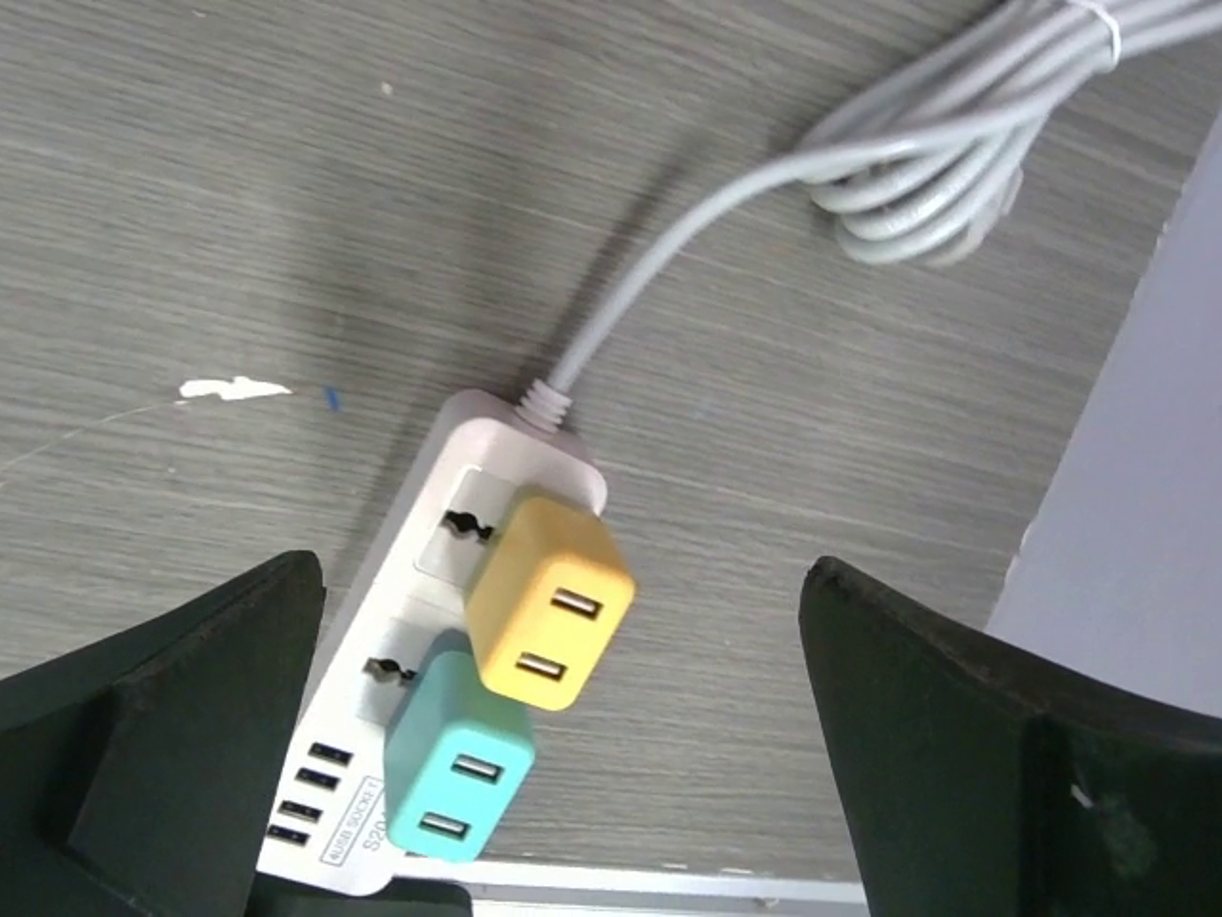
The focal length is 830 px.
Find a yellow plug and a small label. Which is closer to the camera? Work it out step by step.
Yellow plug: at (552, 608), depth ≈ 19.0 cm
Small label: at (344, 841), depth ≈ 25.1 cm
Depths: 19.0 < 25.1
Closer: yellow plug
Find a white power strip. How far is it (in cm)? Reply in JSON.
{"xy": [491, 453], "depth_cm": 22.2}
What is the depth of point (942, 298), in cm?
26.9
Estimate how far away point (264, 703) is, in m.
0.122
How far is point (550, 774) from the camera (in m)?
0.297
